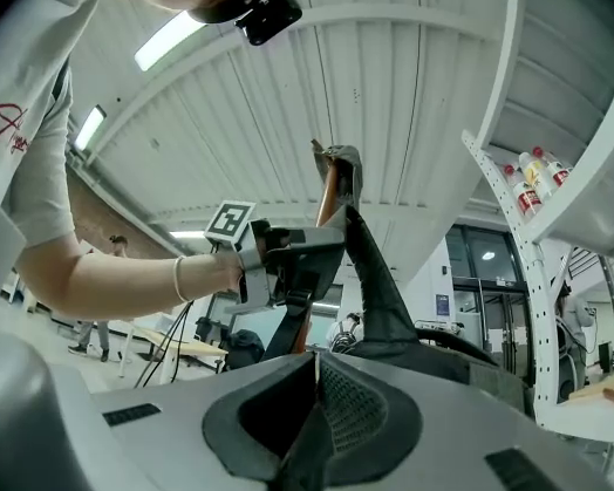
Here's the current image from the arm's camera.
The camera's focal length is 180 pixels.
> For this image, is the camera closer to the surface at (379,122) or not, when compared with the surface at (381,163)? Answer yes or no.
yes
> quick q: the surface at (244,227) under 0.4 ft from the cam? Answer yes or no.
no
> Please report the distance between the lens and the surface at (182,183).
8.4 ft
